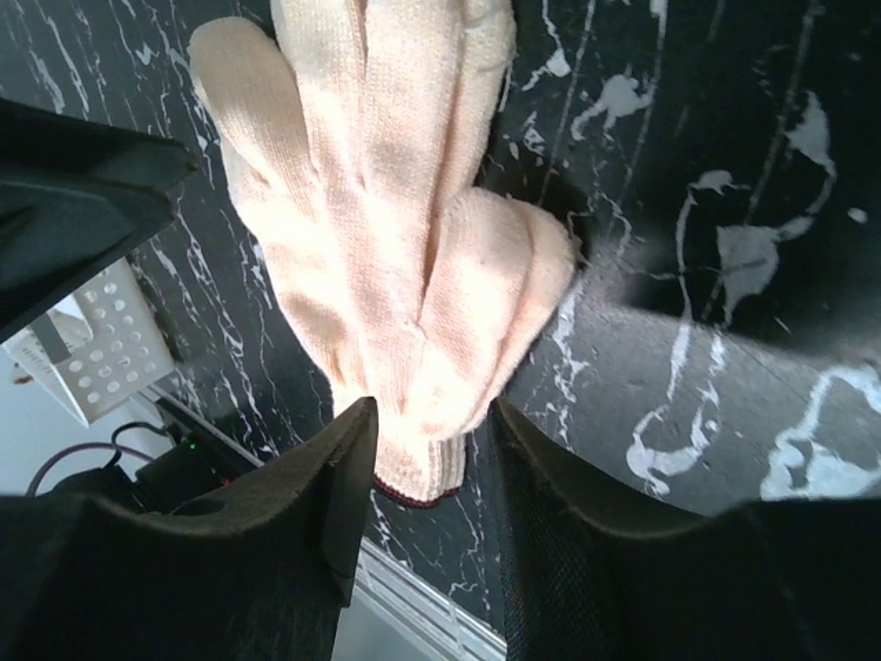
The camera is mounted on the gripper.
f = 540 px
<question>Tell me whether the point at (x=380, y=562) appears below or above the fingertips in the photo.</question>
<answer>below</answer>
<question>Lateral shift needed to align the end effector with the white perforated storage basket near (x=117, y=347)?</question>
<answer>left: 26cm</answer>
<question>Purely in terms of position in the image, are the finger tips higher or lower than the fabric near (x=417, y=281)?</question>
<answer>lower</answer>
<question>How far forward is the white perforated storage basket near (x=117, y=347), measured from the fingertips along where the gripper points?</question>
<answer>roughly 19cm</answer>
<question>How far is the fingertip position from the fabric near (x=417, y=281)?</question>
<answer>roughly 5cm</answer>
